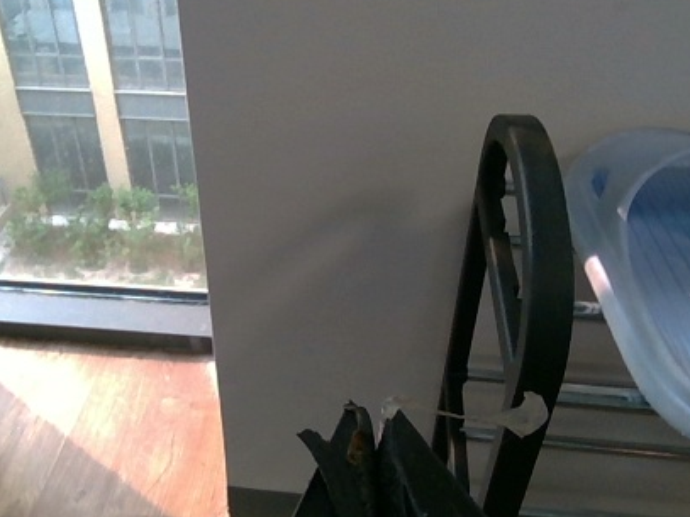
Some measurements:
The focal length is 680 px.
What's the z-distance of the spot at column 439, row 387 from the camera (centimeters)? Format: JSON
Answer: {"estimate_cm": 51.6}
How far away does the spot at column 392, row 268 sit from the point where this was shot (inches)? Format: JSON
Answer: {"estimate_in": 18.2}
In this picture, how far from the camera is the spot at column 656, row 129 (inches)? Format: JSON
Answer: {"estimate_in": 14.7}
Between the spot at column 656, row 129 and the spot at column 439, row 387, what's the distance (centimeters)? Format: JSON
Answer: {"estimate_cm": 23.9}
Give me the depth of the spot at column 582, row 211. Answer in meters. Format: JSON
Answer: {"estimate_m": 0.321}
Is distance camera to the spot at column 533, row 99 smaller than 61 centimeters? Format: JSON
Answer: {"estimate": true}
